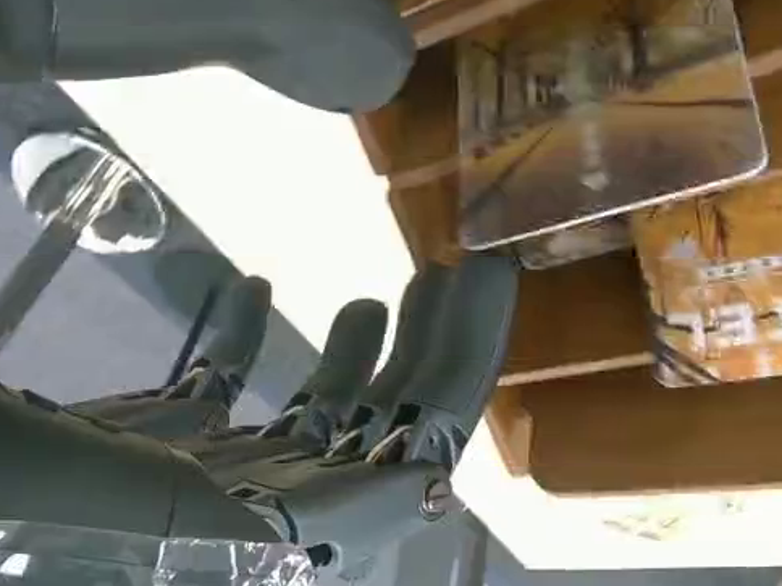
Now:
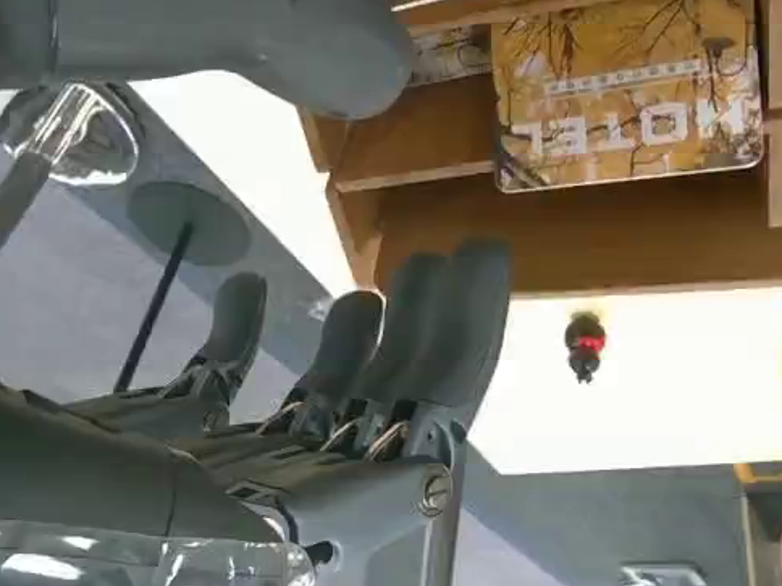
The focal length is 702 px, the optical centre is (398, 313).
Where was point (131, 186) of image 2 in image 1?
[159, 252]
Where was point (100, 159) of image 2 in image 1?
[129, 224]
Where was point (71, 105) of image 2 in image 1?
[102, 177]
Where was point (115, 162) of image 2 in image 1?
[142, 227]
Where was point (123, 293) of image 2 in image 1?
[146, 358]
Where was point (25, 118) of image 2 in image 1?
[56, 187]
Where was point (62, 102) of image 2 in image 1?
[92, 173]
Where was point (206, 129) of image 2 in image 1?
[230, 221]
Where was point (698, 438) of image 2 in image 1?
[749, 542]
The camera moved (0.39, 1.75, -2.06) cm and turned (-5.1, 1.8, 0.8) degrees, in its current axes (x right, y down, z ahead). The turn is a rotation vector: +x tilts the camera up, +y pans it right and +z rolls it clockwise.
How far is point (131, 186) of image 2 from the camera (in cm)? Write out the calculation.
Same point in image 1: (159, 252)
Lens distortion: small
Without the rotation = (159, 252) rotated by (5.1, -1.8, -0.8) degrees = (130, 191)
Shift in y = 191 - 186 = 5 px, too small to triangulate
Depth ≈ 149.5 cm
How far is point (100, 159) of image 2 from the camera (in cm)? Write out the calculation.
Same point in image 1: (129, 224)
Lens distortion: small
Without the rotation = (129, 224) rotated by (5.1, -1.8, -0.8) degrees = (97, 162)
Shift in x = 97 - 100 = -3 px, too small to triangulate
Depth ≈ 146.9 cm
